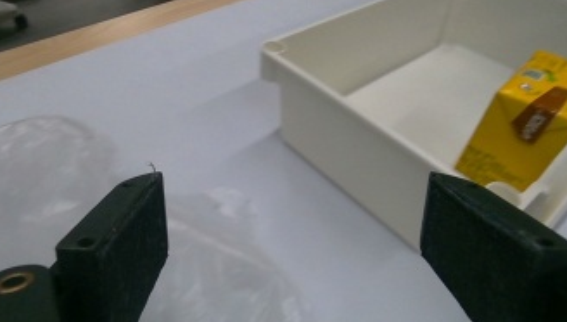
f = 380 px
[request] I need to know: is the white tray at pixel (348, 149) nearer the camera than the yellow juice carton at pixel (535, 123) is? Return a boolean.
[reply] False
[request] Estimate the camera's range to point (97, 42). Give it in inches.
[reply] 17.4 inches
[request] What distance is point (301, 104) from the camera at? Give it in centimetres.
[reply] 27.1 centimetres
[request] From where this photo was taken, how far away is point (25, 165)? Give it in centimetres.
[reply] 27.8 centimetres
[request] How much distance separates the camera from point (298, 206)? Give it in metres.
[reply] 0.272 metres
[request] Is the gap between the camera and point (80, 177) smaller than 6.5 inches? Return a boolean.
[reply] False
